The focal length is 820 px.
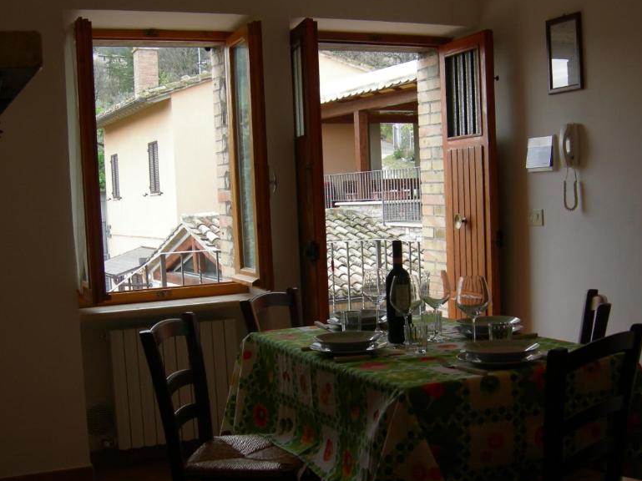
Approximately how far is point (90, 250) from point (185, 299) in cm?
62

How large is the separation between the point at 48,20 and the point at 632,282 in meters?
2.92

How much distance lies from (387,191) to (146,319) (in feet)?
22.8

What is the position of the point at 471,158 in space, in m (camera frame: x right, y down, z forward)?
(0.83, -0.45, 4.52)

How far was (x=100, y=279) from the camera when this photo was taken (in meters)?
3.90

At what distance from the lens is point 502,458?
216 cm

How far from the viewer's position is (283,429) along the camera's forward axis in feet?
8.84

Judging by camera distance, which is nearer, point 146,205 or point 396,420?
point 396,420

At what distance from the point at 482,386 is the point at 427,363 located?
0.24 m

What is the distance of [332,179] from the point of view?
37.8ft

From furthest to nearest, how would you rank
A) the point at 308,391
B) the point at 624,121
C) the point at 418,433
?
the point at 624,121, the point at 308,391, the point at 418,433

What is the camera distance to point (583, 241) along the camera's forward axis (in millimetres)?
3960

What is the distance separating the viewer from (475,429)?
2.12 m

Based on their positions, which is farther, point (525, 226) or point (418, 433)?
point (525, 226)

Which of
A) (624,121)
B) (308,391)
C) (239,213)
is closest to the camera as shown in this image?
(308,391)

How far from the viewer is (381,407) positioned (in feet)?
6.88

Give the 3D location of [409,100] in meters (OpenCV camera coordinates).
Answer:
(0.80, -1.27, 7.46)

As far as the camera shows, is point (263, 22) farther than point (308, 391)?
Yes

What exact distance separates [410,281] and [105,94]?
8.30ft

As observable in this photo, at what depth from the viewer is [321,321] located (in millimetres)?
4032

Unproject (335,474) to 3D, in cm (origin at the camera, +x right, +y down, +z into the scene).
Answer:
(4, 66, 232)

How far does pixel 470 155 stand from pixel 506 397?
256cm

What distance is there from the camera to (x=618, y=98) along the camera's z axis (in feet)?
12.2
